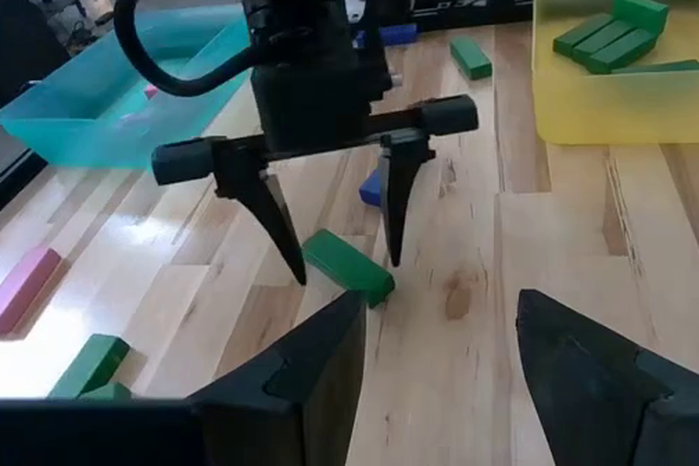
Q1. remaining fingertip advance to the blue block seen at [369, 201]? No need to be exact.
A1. 26 centimetres.

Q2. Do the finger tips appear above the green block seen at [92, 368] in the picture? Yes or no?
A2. Yes.

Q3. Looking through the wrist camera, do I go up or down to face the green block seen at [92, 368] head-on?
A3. Down.

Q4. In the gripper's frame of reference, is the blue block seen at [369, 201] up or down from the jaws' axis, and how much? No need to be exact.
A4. Down by 5 centimetres.

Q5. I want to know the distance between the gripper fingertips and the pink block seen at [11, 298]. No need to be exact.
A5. 40 centimetres.

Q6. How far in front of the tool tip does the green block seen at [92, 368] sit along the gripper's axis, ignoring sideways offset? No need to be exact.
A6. 14 centimetres.

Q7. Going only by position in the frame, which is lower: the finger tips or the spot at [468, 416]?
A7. The spot at [468, 416].

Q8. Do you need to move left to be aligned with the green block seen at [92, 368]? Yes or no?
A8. Yes.

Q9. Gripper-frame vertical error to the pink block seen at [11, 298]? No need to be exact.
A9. Down by 11 centimetres.

